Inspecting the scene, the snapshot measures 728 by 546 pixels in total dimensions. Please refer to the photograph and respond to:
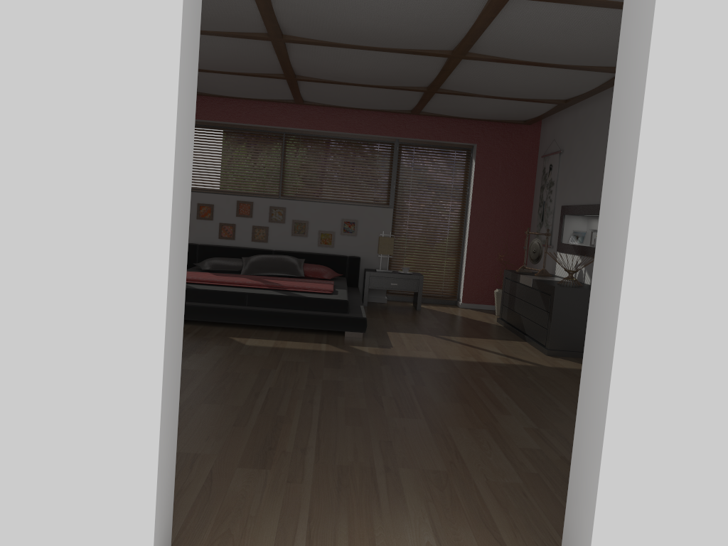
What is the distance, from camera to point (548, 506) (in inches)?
97.6

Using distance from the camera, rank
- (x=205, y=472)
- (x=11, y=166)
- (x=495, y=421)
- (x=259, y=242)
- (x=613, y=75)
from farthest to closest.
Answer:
(x=259, y=242)
(x=613, y=75)
(x=495, y=421)
(x=205, y=472)
(x=11, y=166)

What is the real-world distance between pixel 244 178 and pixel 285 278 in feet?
6.56

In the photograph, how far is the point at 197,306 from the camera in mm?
5504

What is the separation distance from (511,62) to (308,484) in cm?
373

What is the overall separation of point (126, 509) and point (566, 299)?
449 cm

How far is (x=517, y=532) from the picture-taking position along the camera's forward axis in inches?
88.3

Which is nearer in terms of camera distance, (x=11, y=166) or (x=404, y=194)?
(x=11, y=166)

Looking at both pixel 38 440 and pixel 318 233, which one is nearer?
pixel 38 440

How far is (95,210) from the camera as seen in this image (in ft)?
5.31

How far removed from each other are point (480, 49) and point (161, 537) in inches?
159

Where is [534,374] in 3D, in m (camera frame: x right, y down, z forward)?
(1.28, 0.76, 4.74)

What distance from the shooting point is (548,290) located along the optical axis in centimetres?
562

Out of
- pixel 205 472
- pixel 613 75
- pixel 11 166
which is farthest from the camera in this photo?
pixel 613 75

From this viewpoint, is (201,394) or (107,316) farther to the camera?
(201,394)

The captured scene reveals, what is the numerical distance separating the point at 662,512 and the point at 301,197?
6.80 metres

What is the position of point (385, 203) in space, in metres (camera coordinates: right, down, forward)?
(0.28, -0.90, 8.20)

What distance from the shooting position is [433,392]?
4.01m

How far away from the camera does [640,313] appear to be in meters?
1.70

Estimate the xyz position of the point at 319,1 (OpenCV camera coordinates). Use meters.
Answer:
(-0.27, -1.65, 3.83)

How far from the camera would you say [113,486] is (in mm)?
1686

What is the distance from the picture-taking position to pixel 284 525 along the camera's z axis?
7.10 ft

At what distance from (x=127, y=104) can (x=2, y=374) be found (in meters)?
0.78
